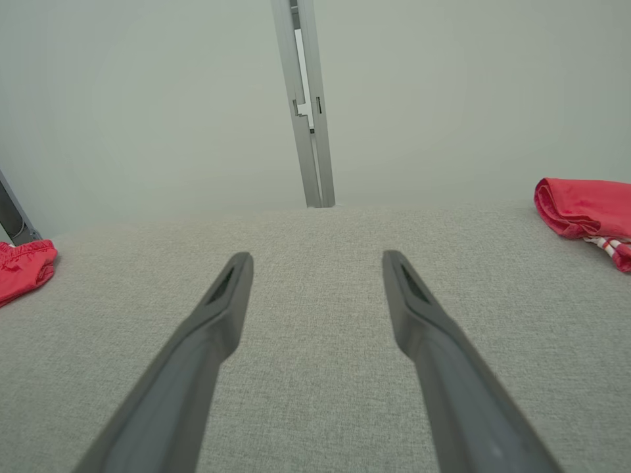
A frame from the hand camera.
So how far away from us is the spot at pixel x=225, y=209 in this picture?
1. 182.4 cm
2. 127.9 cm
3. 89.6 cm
3

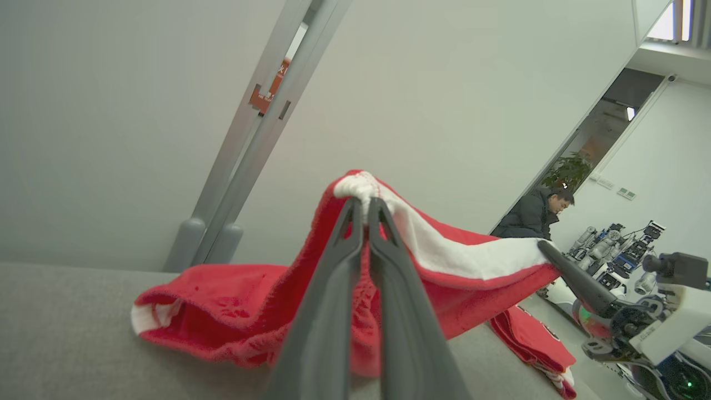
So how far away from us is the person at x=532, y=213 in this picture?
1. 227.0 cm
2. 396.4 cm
1

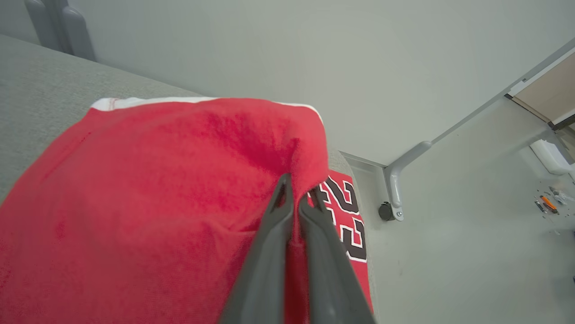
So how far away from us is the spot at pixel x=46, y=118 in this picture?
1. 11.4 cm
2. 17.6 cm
2

